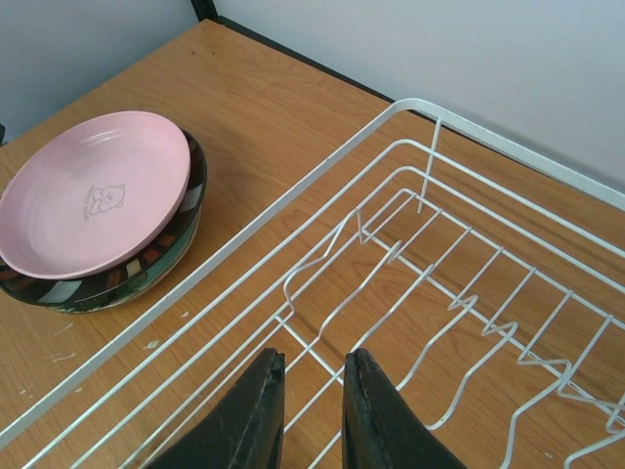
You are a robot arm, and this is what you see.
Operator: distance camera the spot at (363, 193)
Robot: about 40.3cm
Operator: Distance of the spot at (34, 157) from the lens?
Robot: about 40.4cm
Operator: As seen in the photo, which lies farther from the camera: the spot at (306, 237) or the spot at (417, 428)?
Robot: the spot at (306, 237)
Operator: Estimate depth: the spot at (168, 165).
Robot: about 39.3cm
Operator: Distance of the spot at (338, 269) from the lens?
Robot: about 35.9cm
